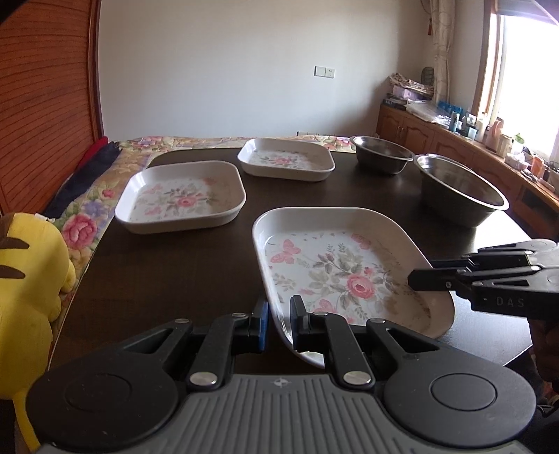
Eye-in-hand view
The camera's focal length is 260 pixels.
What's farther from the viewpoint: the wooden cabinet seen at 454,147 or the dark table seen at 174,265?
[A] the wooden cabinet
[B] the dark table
A
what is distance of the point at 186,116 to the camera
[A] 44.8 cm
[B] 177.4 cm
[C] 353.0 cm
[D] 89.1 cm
B
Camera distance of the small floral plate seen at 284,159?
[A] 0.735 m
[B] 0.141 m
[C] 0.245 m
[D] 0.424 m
D
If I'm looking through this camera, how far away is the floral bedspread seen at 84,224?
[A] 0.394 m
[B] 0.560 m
B
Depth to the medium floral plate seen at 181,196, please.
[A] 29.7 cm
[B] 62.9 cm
A
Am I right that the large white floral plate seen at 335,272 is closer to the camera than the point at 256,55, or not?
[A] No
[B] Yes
B
